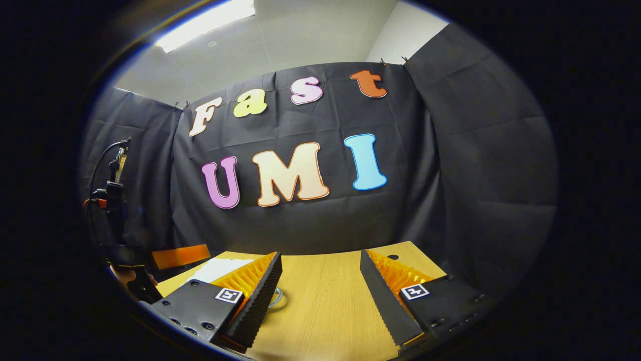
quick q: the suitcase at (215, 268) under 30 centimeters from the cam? No
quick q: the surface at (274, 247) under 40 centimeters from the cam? No
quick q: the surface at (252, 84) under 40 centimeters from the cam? No
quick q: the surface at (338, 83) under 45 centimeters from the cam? No
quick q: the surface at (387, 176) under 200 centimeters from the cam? Yes
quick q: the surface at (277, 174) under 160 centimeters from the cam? Yes
